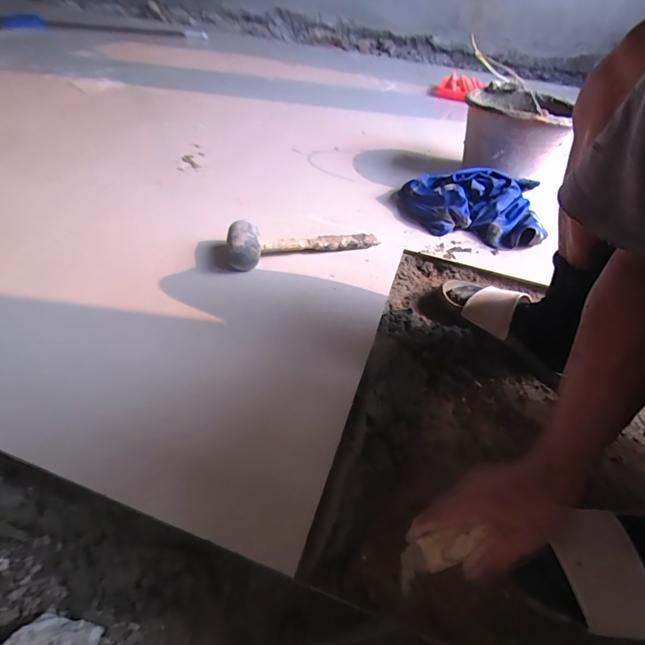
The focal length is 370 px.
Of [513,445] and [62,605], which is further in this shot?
[513,445]

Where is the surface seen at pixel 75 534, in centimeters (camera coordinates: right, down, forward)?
(-25.8, 22.2, 38.1)

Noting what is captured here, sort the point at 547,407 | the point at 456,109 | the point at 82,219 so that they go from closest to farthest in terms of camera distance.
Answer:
the point at 547,407, the point at 82,219, the point at 456,109

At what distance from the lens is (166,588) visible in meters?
0.347

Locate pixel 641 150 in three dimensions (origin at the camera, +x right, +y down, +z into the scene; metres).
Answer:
(0.219, -0.118, 0.251)

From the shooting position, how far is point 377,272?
0.692 m

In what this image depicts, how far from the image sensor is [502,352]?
0.599 meters

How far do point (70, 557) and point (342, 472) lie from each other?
28.3cm

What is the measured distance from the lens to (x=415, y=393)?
20.64 inches

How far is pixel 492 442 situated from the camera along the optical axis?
0.501 metres

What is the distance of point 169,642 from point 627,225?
0.518 m

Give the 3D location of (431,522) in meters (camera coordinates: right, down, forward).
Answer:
(0.099, 0.182, 0.332)

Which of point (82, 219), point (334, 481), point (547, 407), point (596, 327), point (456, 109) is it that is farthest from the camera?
point (456, 109)

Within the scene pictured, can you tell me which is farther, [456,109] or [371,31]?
[371,31]

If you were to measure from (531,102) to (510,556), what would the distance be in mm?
1048

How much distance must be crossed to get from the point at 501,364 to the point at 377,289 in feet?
0.782

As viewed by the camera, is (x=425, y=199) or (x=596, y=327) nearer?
(x=596, y=327)

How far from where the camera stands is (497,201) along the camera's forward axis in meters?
0.773

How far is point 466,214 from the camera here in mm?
771

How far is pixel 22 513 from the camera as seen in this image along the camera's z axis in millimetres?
382

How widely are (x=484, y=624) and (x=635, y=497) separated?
10.99 inches

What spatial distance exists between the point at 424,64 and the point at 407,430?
2054 millimetres

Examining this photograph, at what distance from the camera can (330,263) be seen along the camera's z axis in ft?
2.298
